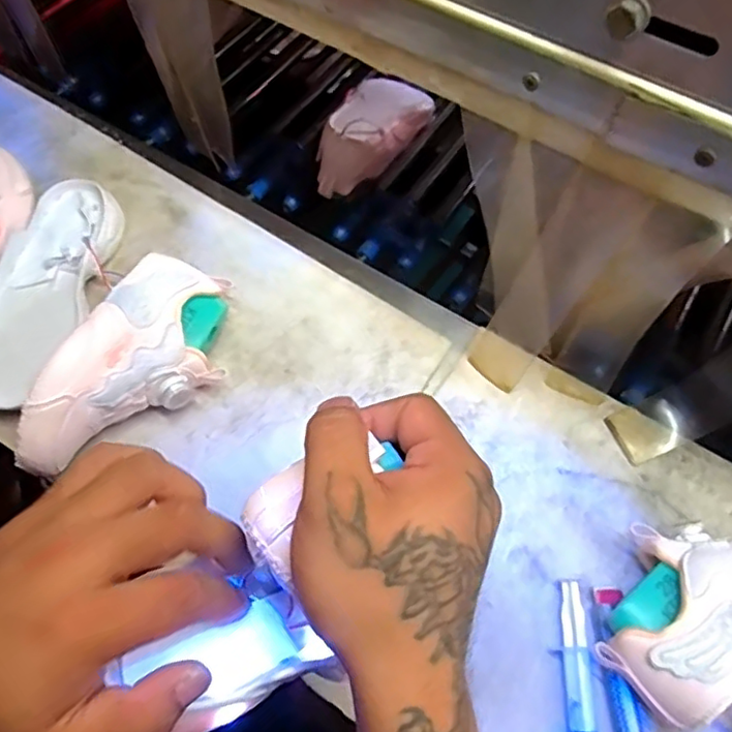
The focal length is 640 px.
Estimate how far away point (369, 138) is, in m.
0.623
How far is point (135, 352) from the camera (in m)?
0.431
